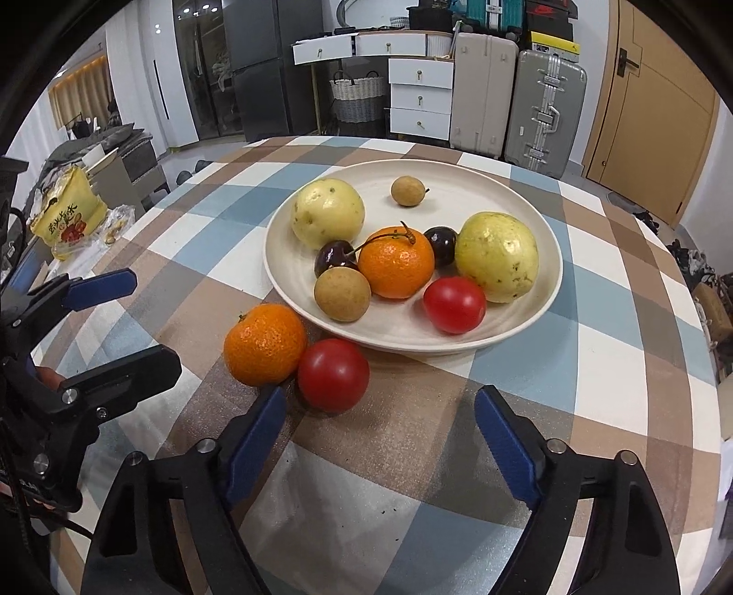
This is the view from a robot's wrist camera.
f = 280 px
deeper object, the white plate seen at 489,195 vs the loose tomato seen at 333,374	white plate
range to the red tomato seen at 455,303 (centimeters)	14
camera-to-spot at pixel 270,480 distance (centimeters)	12
